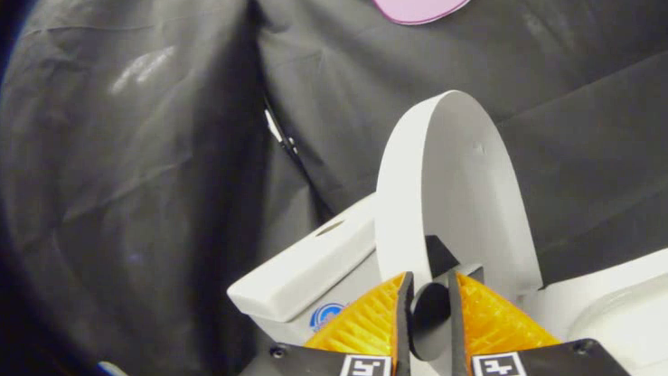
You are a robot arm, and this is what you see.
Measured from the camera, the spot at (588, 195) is 49 centimeters away.
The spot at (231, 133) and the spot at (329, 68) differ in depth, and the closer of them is the spot at (231, 133).
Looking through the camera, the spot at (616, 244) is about 48 centimeters away.
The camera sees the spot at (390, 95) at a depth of 63 centimeters.
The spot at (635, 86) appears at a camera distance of 36 centimeters.
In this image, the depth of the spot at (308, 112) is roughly 68 centimeters.
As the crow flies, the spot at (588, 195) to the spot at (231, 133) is 80 centimeters.
